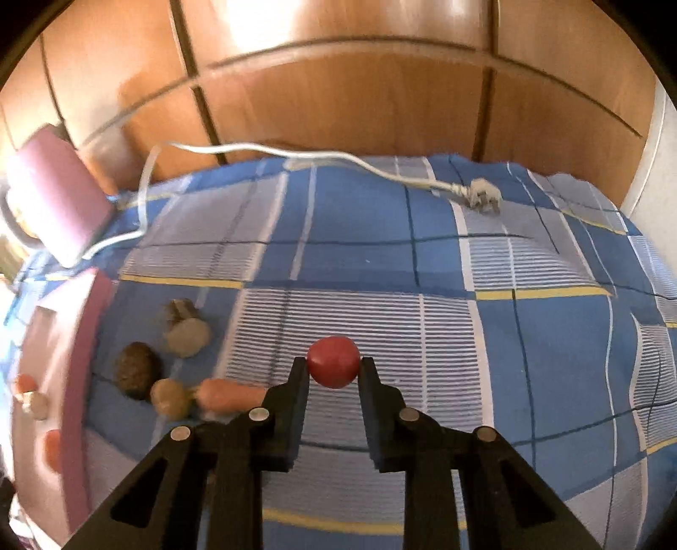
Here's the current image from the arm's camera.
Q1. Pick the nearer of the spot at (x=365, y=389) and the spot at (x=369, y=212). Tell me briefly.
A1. Closer: the spot at (x=365, y=389)

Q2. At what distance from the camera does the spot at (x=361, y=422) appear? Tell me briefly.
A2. 0.132 meters, roughly.

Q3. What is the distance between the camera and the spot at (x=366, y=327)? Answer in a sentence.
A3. Its depth is about 0.166 meters.

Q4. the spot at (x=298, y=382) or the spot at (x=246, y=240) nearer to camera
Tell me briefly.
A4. Closer: the spot at (x=298, y=382)

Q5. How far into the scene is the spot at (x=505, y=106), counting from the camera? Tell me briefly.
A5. Approximately 0.213 meters.

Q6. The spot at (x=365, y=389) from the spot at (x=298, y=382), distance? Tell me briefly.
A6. approx 0.027 meters

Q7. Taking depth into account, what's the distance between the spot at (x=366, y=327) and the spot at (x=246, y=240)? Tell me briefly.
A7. Close to 0.136 meters.

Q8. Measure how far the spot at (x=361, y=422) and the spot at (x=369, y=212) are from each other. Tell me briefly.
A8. ~0.164 meters

